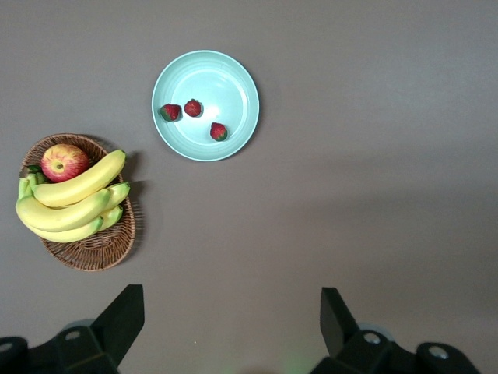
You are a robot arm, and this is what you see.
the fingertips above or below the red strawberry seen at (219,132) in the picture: below
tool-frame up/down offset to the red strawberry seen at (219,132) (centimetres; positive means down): -13.4
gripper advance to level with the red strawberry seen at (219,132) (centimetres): 39.9
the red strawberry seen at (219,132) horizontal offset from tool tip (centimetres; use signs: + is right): -4.9
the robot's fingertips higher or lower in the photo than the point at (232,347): higher
